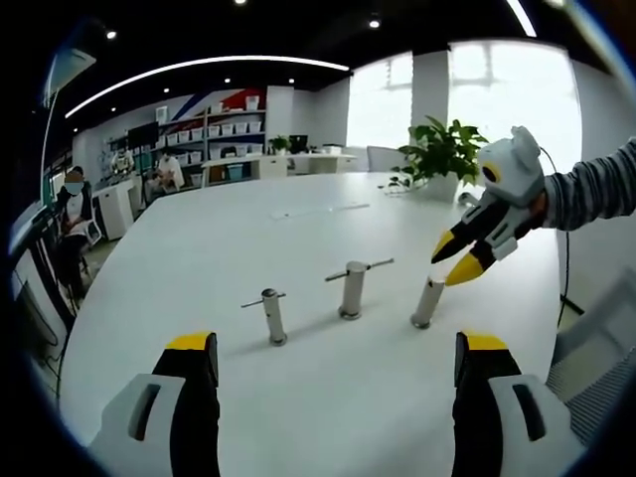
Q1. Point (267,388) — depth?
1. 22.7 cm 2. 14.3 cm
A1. 2

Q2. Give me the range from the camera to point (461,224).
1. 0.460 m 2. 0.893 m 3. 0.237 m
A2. 3

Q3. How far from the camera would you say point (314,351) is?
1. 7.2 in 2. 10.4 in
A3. 1

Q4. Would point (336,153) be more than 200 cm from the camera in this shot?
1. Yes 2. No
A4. 1

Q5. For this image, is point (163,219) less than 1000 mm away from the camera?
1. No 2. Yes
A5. 2

